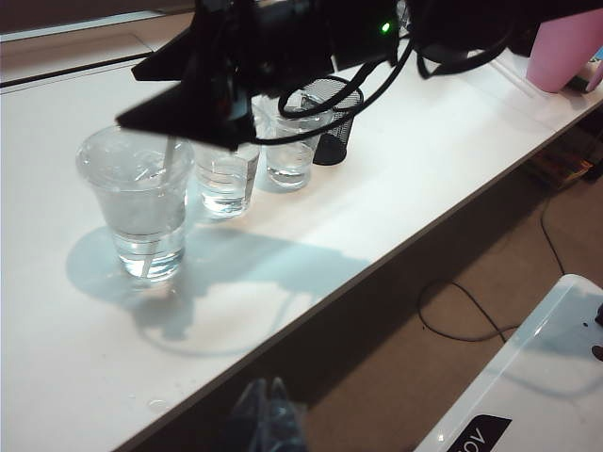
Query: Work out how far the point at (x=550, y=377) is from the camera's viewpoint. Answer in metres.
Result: around 0.475 m
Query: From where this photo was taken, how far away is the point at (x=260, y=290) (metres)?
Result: around 0.476 m
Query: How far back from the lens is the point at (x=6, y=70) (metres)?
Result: around 0.674 m
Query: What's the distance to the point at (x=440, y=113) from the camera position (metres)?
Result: around 0.821 m
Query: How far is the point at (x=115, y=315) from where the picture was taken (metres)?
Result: around 0.427 m
